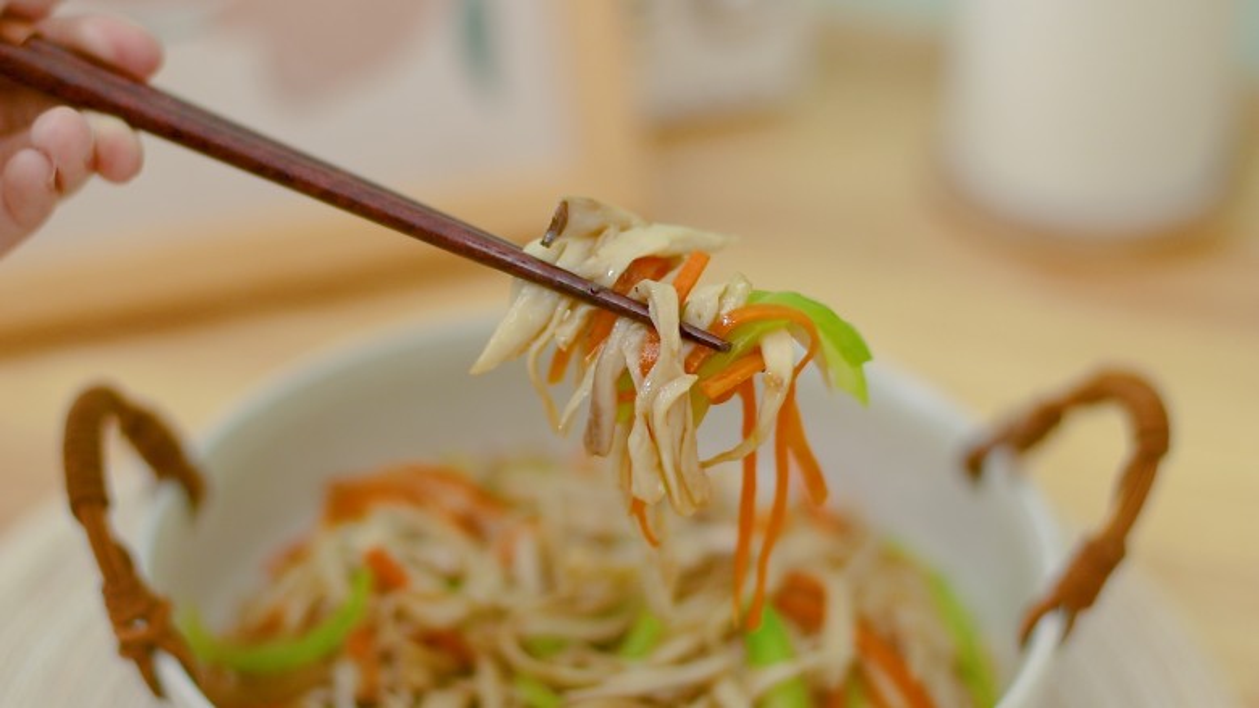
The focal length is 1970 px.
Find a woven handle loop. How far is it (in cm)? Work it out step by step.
Pixel: (92, 508)
Edges: (102, 386), (154, 692)
Size in the image = sqrt((154 - 102)**2 + (692 - 386)**2) = 310 px
Actual size ~ 6.2 cm
Distance from the camera = focal length * actual size / size in the image = 1970 * 6.2 / 310 = 39.4 cm
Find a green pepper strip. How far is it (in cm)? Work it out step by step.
Pixel: (281, 647)
Edges: (197, 657), (365, 613)
Size in the image = sqrt((365 - 197)**2 + (657 - 613)**2) = 174 px
Actual size ~ 3.8 cm
Distance from the camera = focal length * actual size / size in the image = 1970 * 3.8 / 174 = 43.0 cm
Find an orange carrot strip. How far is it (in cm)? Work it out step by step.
Pixel: (746, 494)
Edges: (736, 616), (751, 383)
Size in the image = sqrt((751 - 736)**2 + (616 - 383)**2) = 233 px
Actual size ~ 4.8 cm
Distance from the camera = focal length * actual size / size in the image = 1970 * 4.8 / 233 = 40.6 cm
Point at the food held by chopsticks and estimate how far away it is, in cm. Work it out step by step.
Pixel: (677, 373)
Edges: (538, 241), (825, 499)
Size in the image = sqrt((825 - 538)**2 + (499 - 241)**2) = 386 px
Actual size ~ 7.5 cm
Distance from the camera = focal length * actual size / size in the image = 1970 * 7.5 / 386 = 38.3 cm
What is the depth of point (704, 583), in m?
0.46
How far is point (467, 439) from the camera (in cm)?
52.1
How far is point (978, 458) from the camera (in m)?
0.45
